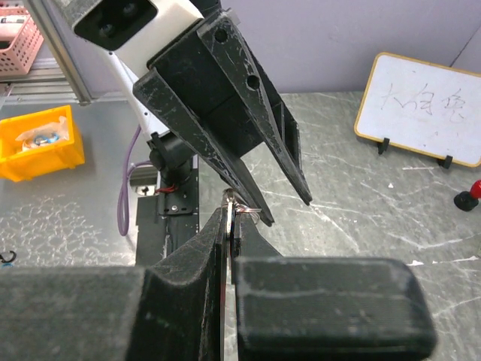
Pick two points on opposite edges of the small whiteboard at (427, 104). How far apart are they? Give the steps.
Physical size: about 21.3 cm
Opposite edges: (416, 151), (437, 64)
Size in the image = sqrt((437 - 416)^2 + (151 - 64)^2) = 89 px
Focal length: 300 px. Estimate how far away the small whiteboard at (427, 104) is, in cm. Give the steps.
Distance = focal length * physical size / size in the image = 300 * 21.3 / 89 = 71.8 cm
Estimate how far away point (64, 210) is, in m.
0.60
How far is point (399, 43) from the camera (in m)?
0.77
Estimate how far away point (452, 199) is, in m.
0.65
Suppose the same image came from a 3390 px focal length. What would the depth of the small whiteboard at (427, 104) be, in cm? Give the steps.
Distance = focal length * physical size / size in the image = 3390 * 21.3 / 89 = 811.3 cm
